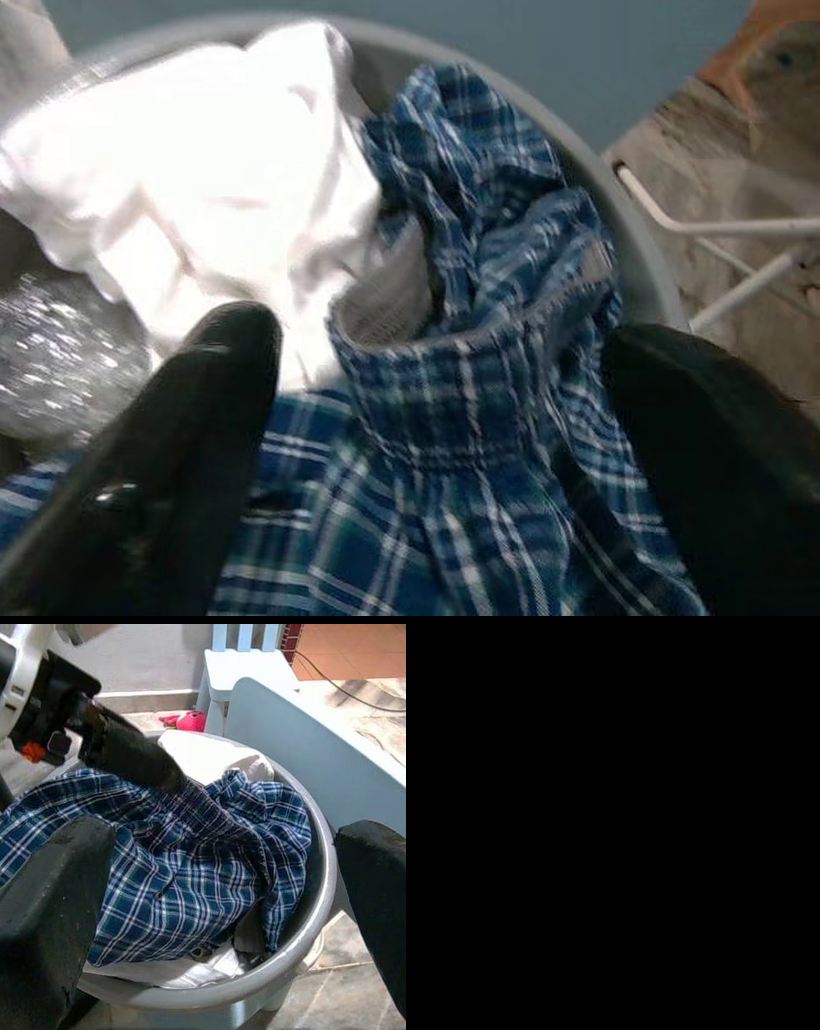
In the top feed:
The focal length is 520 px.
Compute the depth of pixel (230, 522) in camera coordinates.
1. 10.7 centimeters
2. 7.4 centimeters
2. 7.4 centimeters
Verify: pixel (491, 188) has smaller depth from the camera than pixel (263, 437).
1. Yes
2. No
2. No
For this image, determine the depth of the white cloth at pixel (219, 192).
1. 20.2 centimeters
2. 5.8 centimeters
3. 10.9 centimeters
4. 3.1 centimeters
1. 20.2 centimeters
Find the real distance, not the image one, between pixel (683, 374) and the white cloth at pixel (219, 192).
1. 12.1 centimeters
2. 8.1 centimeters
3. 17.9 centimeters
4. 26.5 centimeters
3. 17.9 centimeters
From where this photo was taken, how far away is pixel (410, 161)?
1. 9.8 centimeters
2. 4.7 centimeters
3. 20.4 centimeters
3. 20.4 centimeters
